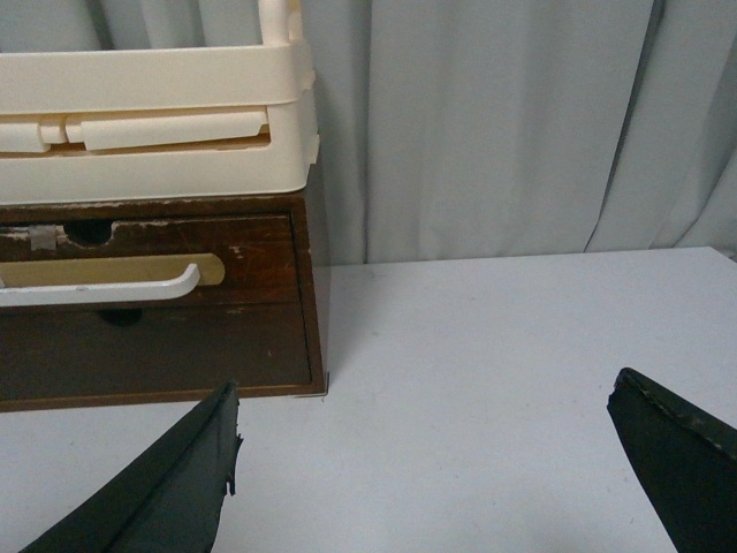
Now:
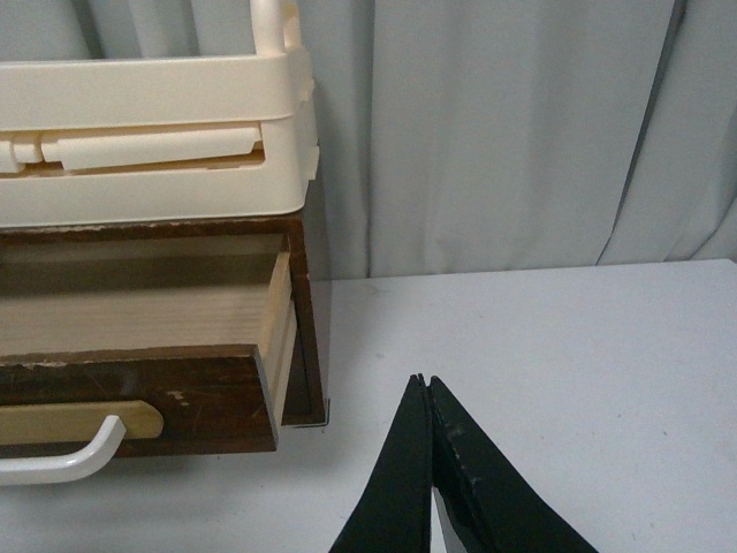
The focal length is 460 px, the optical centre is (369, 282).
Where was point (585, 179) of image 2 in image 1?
[572, 168]
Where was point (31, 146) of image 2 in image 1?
[57, 128]
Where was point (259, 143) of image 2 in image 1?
[266, 126]
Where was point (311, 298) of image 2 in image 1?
[312, 272]
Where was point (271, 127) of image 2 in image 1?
[276, 111]
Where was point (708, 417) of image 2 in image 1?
[683, 388]
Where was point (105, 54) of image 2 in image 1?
[116, 47]
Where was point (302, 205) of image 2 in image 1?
[304, 185]
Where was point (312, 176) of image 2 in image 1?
[313, 161]
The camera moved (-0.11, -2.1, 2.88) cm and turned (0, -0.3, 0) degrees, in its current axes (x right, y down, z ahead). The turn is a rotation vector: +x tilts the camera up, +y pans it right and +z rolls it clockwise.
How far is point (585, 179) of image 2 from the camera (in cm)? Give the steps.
Same point in image 1: (572, 168)
Lens distortion: small
Without the rotation = (572, 168) rotated by (0, 0.3, 0) degrees = (575, 168)
Shift in y = 168 - 179 = -11 px
Pixels from centre = 168 - 282 = -114 px
Depth = (focal length * move down - pixels from centre * move ahead) / shift = (460 * (-2.1) - (-114) * 2.88) / (-11) = (-966 - (-328.32)) / (-11) = -637.68 / (-11) = 58.0 cm
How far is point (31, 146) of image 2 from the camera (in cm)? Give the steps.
Same point in image 1: (57, 128)
Lens distortion: small
Without the rotation = (57, 128) rotated by (0, 0.3, 0) degrees = (61, 129)
Shift in x = 61 - 31 = 30 px
Pixels from centre = 61 - 369 = -308 px
Depth = (focal length * move right - pixels from centre * move ahead) / shift = (460 * (-0.11) - (-308) * 2.88) / 30 = (-50.6 - (-887.04)) / 30 = 836.44 / 30 = 27.9 cm
